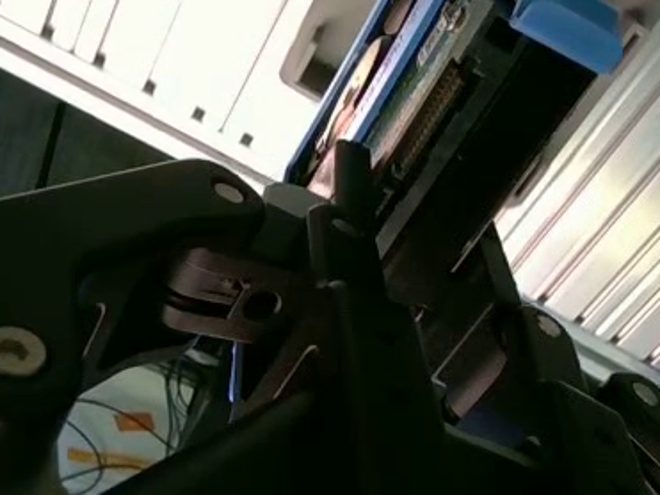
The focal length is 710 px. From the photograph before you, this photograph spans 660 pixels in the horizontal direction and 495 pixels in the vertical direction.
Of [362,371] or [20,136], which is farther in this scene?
[20,136]

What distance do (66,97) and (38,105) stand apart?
3.157 feet

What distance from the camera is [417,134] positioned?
5.62 inches

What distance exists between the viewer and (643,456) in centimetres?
11.3

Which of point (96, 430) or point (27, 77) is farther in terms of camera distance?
point (96, 430)

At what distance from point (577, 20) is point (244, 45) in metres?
0.414

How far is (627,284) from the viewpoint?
1.887ft

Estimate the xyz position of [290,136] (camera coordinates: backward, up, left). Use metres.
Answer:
(-0.536, 0.084, 0.029)

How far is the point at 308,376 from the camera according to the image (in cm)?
9.7

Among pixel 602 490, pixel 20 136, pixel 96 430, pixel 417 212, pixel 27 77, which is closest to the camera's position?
pixel 602 490

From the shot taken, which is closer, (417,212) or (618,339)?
(417,212)

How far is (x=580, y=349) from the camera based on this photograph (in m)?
0.610

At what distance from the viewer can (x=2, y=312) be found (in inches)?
2.98

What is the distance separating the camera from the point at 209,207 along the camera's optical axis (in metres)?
0.107

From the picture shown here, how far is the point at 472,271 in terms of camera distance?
0.143 m

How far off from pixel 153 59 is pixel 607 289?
1.319 ft

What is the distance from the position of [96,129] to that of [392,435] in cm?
143.7

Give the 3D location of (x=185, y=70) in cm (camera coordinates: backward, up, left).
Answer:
(-51.8, 12.8, 10.4)

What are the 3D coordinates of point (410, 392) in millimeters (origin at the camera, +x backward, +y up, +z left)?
(-87, -18, -10)

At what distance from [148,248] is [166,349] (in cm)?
1.9

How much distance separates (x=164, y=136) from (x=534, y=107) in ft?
1.466

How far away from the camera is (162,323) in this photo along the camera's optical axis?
108 millimetres

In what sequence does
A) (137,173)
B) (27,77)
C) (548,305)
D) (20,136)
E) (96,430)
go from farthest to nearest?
1. (96,430)
2. (20,136)
3. (548,305)
4. (27,77)
5. (137,173)
